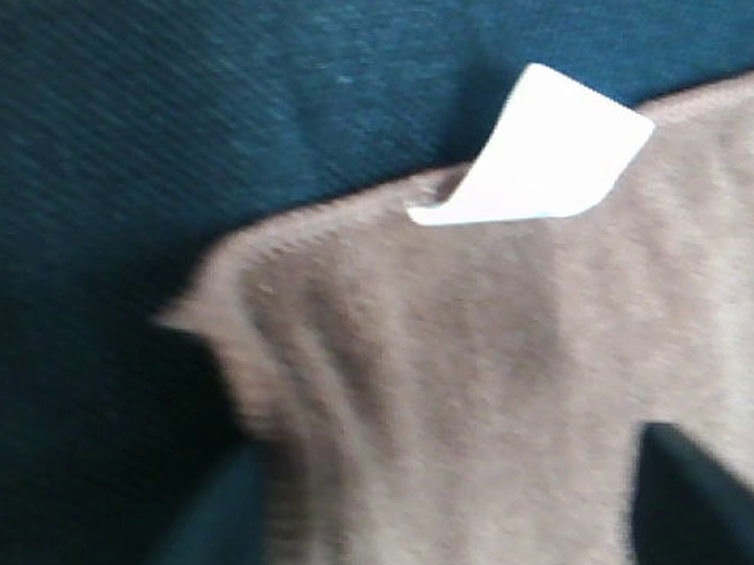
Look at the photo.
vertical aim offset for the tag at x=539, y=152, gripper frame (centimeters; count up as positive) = 5
